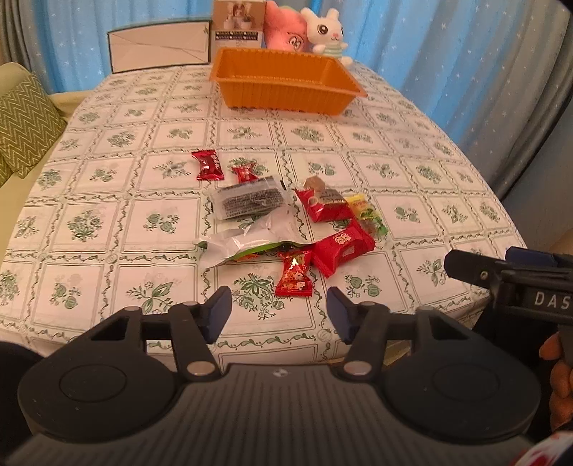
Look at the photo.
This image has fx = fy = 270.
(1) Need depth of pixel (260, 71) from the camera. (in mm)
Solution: 531 millimetres
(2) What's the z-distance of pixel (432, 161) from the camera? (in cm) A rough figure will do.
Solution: 43 centimetres
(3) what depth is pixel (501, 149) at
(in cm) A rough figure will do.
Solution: 90 centimetres
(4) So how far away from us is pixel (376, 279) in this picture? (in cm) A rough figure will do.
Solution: 26 centimetres
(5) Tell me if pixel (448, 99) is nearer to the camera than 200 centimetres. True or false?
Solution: true
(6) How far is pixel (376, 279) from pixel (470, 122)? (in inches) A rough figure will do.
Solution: 47 inches
